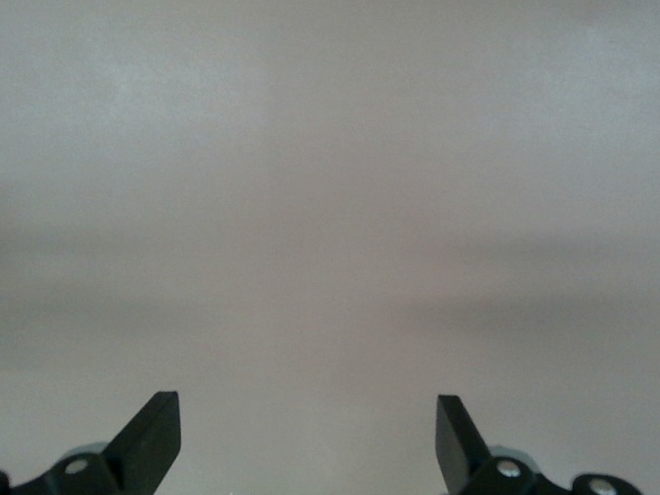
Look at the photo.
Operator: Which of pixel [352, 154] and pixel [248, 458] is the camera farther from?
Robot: pixel [248, 458]
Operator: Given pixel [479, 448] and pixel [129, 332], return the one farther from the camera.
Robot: pixel [129, 332]
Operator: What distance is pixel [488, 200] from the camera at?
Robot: 517 mm
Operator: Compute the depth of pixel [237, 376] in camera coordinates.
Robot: 579 mm
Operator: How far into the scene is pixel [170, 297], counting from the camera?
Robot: 558 mm
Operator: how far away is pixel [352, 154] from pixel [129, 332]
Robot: 365 mm
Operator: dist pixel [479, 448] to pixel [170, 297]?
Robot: 505 mm
